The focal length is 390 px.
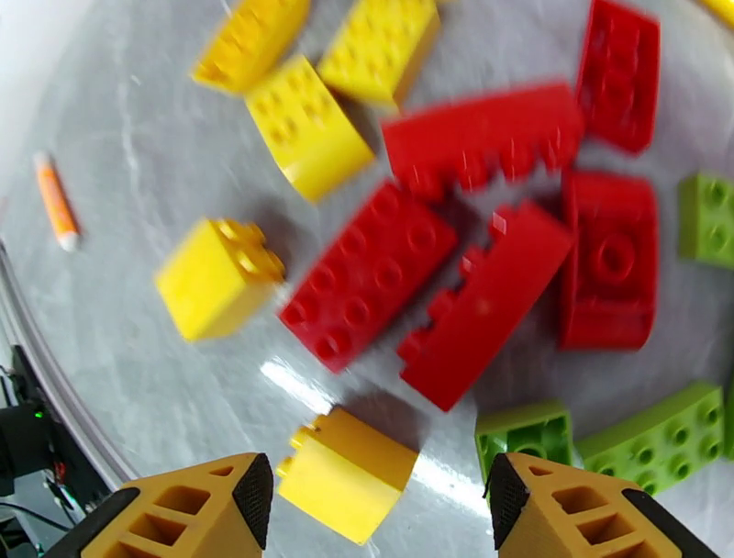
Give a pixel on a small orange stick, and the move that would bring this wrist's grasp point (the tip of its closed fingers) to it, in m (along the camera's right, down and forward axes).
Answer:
(55, 202), offset (-0.246, -0.108, 0.115)

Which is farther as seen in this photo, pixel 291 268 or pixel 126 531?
pixel 291 268

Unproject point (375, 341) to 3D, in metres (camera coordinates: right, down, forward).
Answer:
(-0.001, 0.023, 0.148)

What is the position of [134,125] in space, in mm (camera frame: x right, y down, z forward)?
(-154, -98, 191)

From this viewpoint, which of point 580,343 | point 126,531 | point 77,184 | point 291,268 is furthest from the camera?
point 77,184

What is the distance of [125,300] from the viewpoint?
189 millimetres

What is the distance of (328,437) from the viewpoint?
127mm

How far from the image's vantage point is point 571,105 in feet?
0.33

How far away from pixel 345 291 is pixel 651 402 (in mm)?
128

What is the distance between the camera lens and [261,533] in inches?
2.97

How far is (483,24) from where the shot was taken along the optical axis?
0.444 ft

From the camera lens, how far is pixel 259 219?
16.2 centimetres

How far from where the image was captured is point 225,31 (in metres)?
0.15

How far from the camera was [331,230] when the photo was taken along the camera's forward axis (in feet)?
0.50

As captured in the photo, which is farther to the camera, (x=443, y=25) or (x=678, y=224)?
(x=443, y=25)

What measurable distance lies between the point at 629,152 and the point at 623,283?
0.05 metres

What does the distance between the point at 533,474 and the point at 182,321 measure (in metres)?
0.13

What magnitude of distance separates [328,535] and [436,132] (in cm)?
17.7
